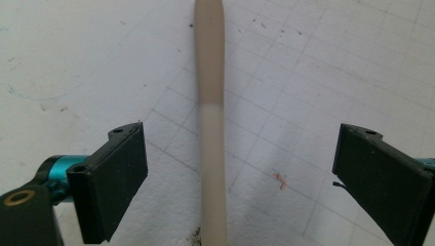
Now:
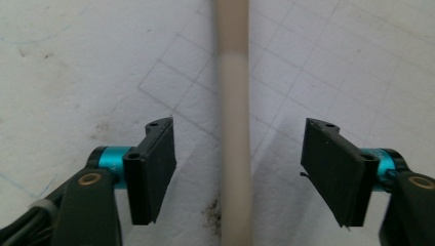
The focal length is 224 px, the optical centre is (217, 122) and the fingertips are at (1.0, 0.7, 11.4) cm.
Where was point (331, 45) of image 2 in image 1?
[295, 91]
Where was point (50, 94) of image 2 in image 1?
[64, 141]
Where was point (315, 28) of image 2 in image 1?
[281, 77]
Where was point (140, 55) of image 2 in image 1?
[137, 106]
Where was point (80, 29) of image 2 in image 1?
[90, 86]
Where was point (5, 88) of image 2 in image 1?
[28, 137]
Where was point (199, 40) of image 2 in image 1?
[185, 92]
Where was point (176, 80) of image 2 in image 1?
[166, 125]
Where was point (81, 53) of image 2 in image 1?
[90, 106]
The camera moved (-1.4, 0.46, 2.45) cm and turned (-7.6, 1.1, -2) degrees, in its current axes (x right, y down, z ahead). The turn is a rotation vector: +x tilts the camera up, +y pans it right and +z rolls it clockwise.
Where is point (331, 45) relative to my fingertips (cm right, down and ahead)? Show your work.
Match in image 1: (295, 91)
Lens distortion: small
Corrected for the turn = (295, 91) rotated by (7.6, -1.1, 2) degrees = (294, 63)
Parallax in x = 294 - 331 = -37 px
Pixels from centre = 294 - 217 = 77 px
Depth = (focal length × move right - pixels from centre × move ahead) / parallax = (224 × (-1.4) - 77 × 2.45) / (-37) = (-313.6 - 188.65) / (-37) = -502.25 / (-37) = 13.6 cm
Right of the camera = (x - centre x) × depth / focal length = (331 - 217) × 13.6 / 224 = 6.9 cm
Down from the camera = (y - centre y) × depth / focal length = (45 - 122) × 13.6 / 224 = -4.7 cm
Offset = (right, down, depth) - fingertips = (6.9, -4.7, 13.6) - (1.0, 0.7, 11.4) = (5.9, -5.4, 2.2) cm
Is that point where the fingertips would close? no
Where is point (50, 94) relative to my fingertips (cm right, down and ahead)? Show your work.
Match in image 1: (64, 141)
Lens distortion: small
Corrected for the turn = (64, 141) rotated by (7.6, -1.1, 2) degrees = (58, 106)
Parallax in y = 106 - 94 = 12 px
Pixels from centre = 106 - 122 = -16 px
Depth = (focal length × move down - pixels from centre × move ahead) / parallax = (224 × 0.46 - (-16) × 2.45) / 12 = (103.04 - (-39.2)) / 12 = 142.24 / 12 = 11.9 cm
Right of the camera = (x - centre x) × depth / focal length = (50 - 217) × 11.9 / 224 = -8.9 cm
Down from the camera = (y - centre y) × depth / focal length = (94 - 122) × 11.9 / 224 = -1.5 cm
Offset = (right, down, depth) - fingertips = (-8.9, -1.5, 11.9) - (1.0, 0.7, 11.4) = (-9.9, -2.2, 0.5) cm
Is that point where the fingertips would close? no
